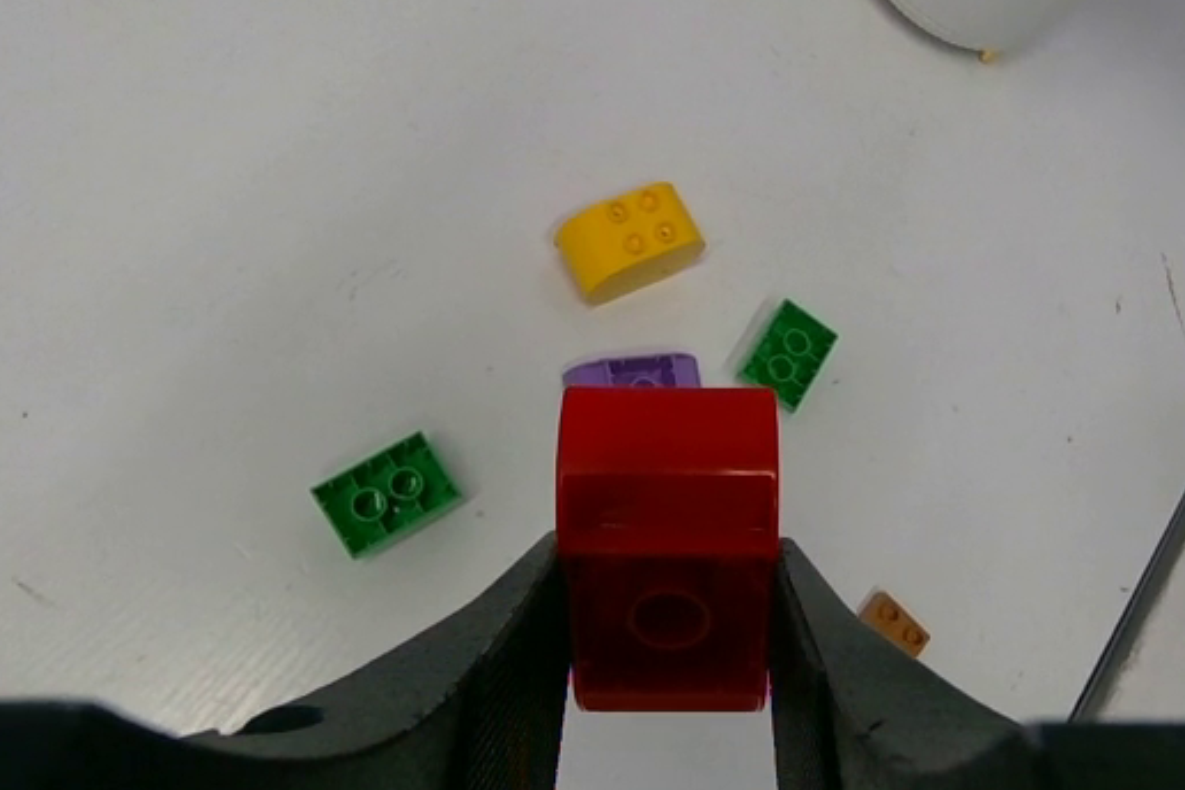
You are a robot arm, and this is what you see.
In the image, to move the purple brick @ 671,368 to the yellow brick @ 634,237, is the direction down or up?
up

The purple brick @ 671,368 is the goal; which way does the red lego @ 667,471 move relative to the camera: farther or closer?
farther

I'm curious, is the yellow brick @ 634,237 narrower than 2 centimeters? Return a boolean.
false

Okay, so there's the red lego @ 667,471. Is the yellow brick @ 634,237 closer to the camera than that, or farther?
farther

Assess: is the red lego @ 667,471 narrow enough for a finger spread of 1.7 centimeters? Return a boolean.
false

